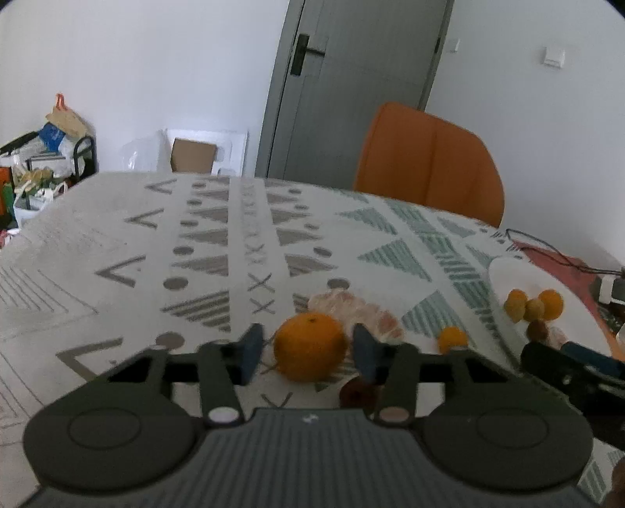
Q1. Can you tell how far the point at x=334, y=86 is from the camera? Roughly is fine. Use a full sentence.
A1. The point at x=334, y=86 has a depth from the camera of 135 cm.

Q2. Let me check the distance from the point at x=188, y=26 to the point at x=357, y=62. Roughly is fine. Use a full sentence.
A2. A straight line from the point at x=188, y=26 to the point at x=357, y=62 would be 93 cm long.

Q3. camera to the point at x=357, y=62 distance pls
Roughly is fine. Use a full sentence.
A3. In camera coordinates, the point at x=357, y=62 has a depth of 128 cm.

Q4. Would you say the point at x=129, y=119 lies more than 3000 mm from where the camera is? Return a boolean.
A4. false

